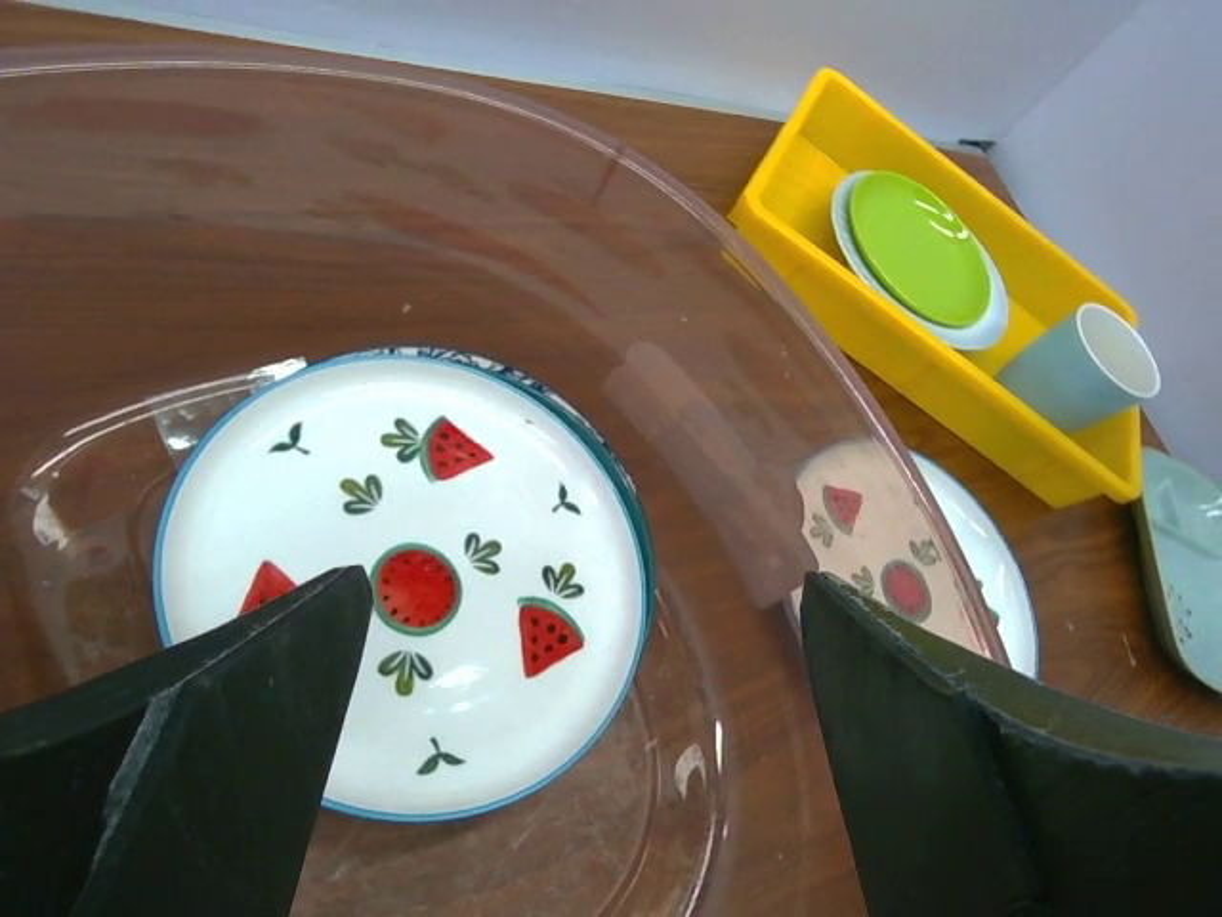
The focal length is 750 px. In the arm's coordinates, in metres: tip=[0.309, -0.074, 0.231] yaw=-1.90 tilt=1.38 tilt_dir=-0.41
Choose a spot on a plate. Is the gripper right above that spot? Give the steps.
Plate: at (417, 469)
Spot straight below the gripper: (423, 739)
Offset right in the picture ≈ -0.018 m
Offset up in the picture ≈ 0.121 m
Picture right, in the arm's axes = (cos(yaw), sin(yaw)) = (cos(-1.90), sin(-1.90)) = (-0.323, -0.946)
Picture up, in the arm's axes = (-sin(yaw), cos(yaw)) = (0.946, -0.323)
Move = offset right × picture right + offset up × picture up = -0.018 × (-0.323, -0.946) + 0.121 × (0.946, -0.323) = (0.120, -0.022) m
Goal = tip + move = (0.309, -0.074) + (0.120, -0.022) = (0.429, -0.096) m
Distance to move = √(0.120² + (-0.022)²) = 0.122 m
Lined up (within 0.02 m)? 0.122 ≥ 0.02, so no
